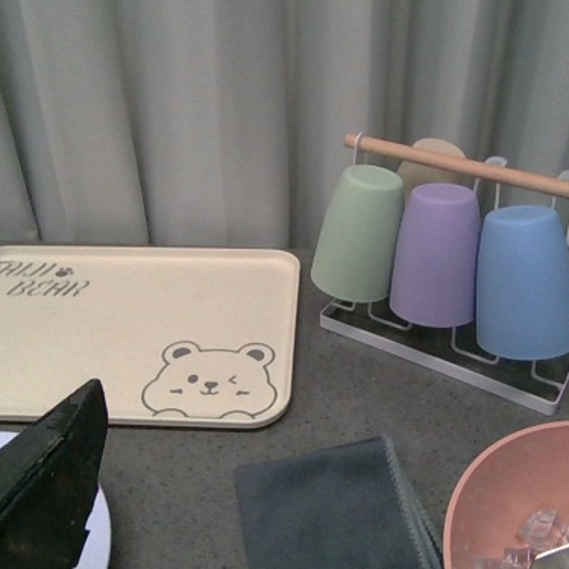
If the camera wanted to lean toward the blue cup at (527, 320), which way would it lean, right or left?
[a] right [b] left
a
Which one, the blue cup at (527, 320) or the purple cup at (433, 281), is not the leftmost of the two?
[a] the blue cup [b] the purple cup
a
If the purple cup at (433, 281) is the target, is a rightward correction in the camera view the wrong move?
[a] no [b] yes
a
